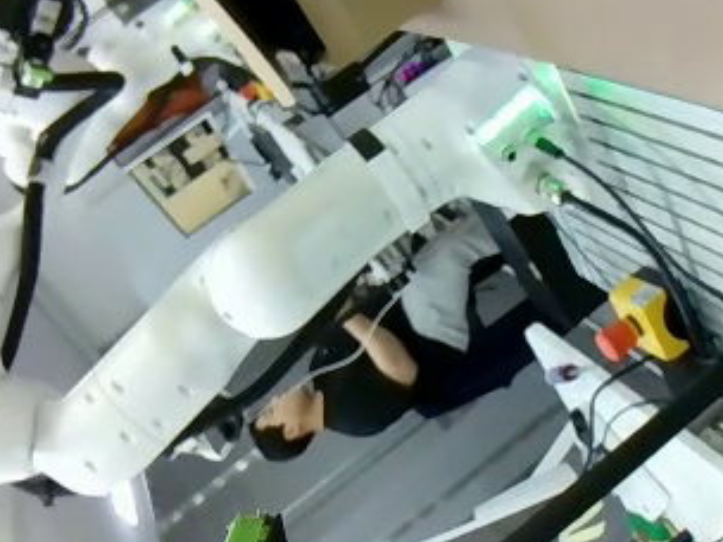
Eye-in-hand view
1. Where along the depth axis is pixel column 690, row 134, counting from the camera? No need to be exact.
Roughly 67 cm.
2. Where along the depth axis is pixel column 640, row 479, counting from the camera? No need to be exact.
Roughly 113 cm.
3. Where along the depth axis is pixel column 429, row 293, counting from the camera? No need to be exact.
Roughly 296 cm.
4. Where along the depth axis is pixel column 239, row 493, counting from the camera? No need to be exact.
Roughly 448 cm.
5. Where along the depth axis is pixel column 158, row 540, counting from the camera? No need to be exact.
Roughly 438 cm.
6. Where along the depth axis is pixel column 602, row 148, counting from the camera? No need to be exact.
Roughly 83 cm.
